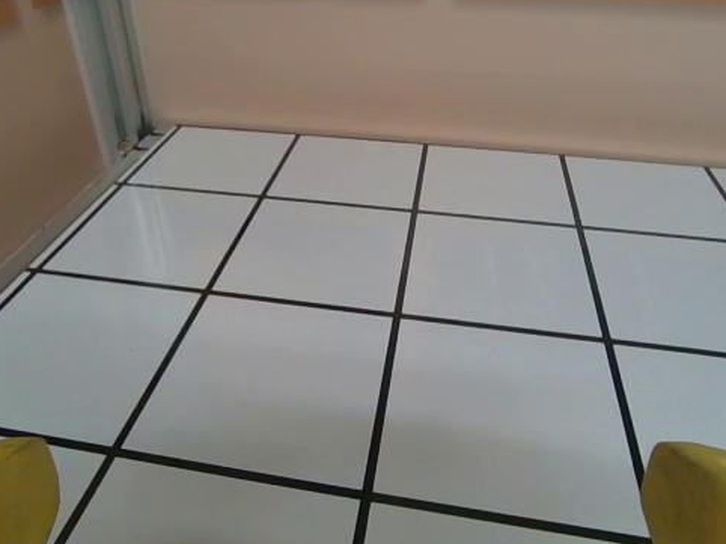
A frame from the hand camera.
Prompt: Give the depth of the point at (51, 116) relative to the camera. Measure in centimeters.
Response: 42.1 centimeters

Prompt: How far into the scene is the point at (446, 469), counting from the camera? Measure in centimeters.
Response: 22.7 centimeters

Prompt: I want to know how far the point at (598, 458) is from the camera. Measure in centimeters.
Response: 23.2 centimeters

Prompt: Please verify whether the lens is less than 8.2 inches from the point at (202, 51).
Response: No

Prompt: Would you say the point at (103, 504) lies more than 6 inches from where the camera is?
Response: Yes

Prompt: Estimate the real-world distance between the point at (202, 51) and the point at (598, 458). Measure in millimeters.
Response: 419 millimeters

